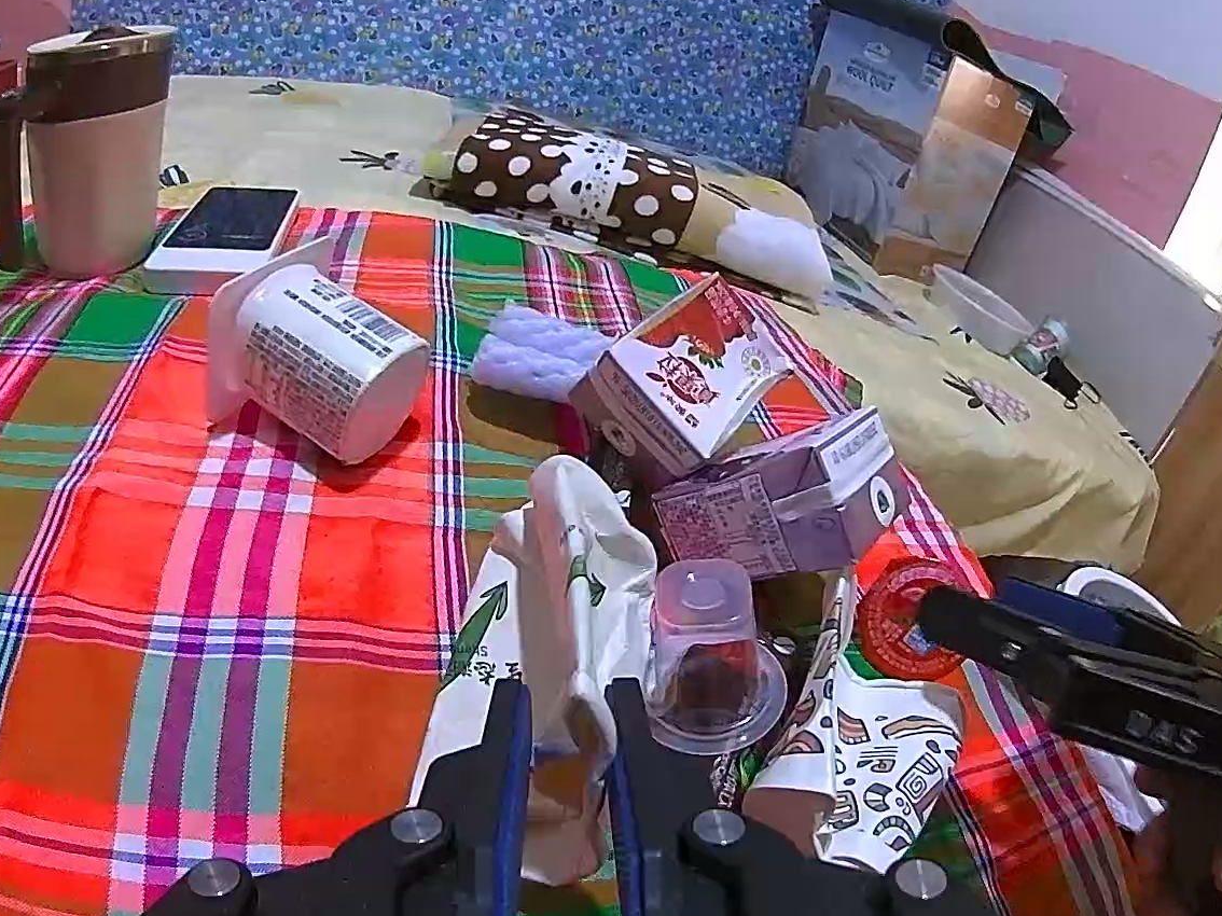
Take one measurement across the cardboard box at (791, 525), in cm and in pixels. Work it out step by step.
Real span ≈ 4.0 cm
Edge pixels: (762, 443), (807, 571)
Span in the image = sqrt((807 - 762)^2 + (571 - 443)^2) = 136 px
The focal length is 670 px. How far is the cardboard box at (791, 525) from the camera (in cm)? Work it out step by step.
Depth = focal length * real span / span in the image = 670 * 4.0 / 136 = 19.7 cm
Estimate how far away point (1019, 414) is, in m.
0.782
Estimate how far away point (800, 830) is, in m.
0.140
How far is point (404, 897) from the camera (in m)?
0.069
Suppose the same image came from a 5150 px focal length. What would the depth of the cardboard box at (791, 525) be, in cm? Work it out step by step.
Depth = focal length * real span / span in the image = 5150 * 4.0 / 136 = 151.5 cm
